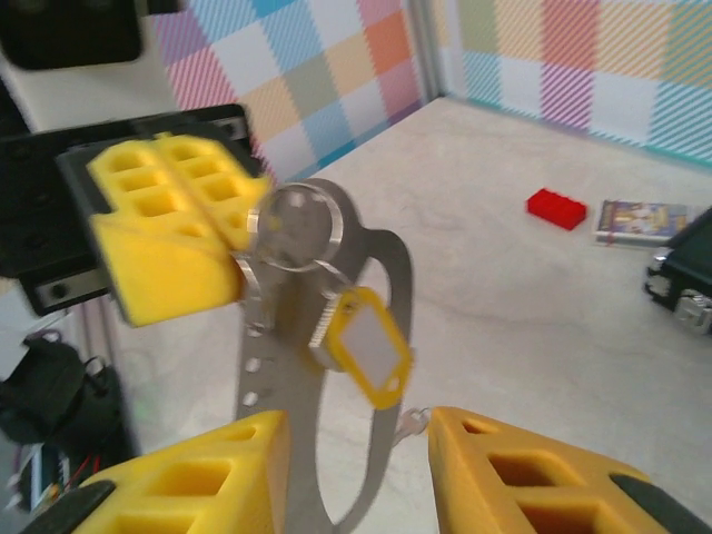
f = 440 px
If we only count the gripper's forward direction, how far is the yellow-framed tag seen at [367, 347] from the fingertips, in cm? A rough figure will do. -> 3 cm
